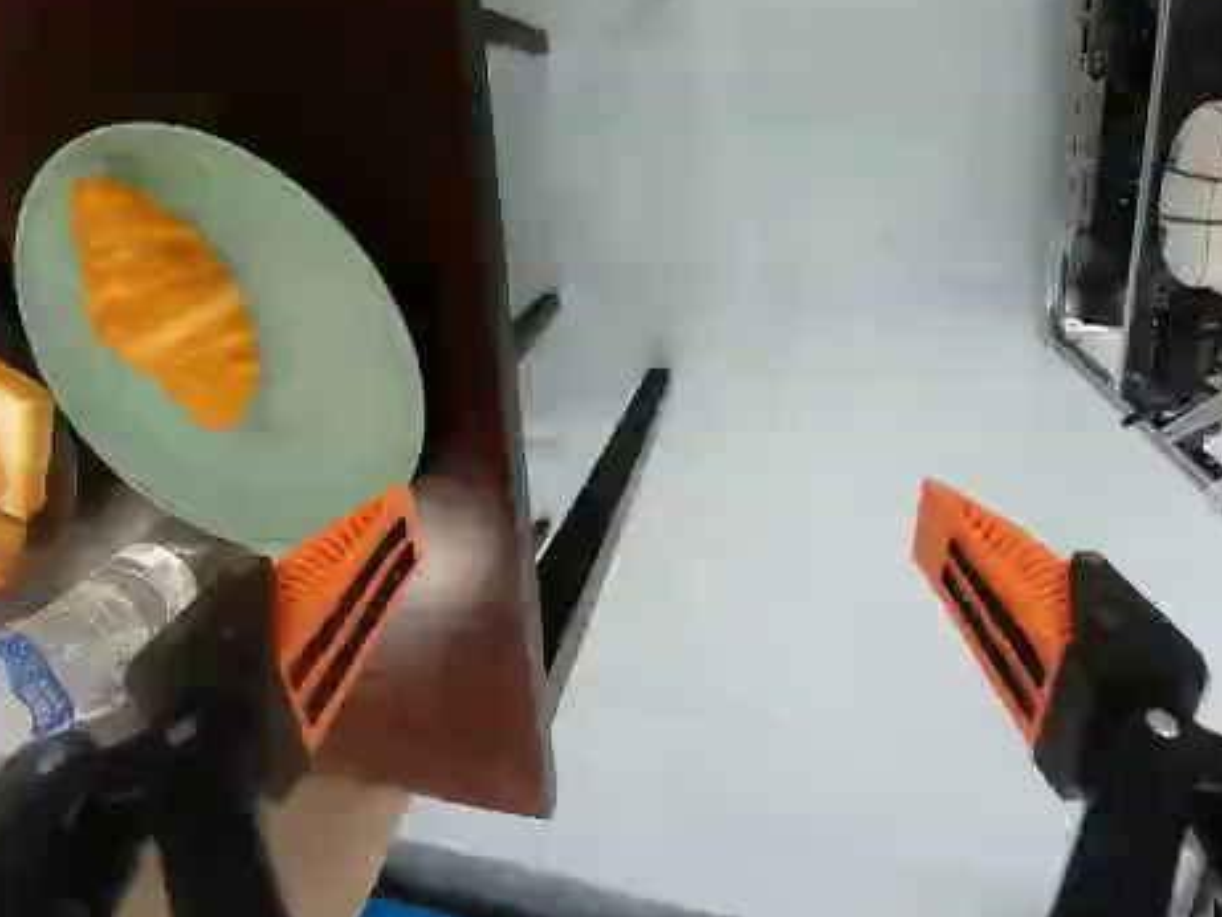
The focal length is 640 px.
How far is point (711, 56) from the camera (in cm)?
90.4
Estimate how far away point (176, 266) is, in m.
0.318
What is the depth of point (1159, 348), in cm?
66.2
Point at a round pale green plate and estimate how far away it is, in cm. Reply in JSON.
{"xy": [332, 425], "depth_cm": 36.8}
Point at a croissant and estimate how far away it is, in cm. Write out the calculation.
Position in the image: (160, 300)
Endpoints: (114, 351), (205, 244)
Span in pixels = √((205 - 114)² + (351 - 244)²) = 140 px
True span ≈ 6.9 cm
Distance from the camera = focal length · true span / span in pixels = 640 · 6.9 / 140 = 31.5 cm
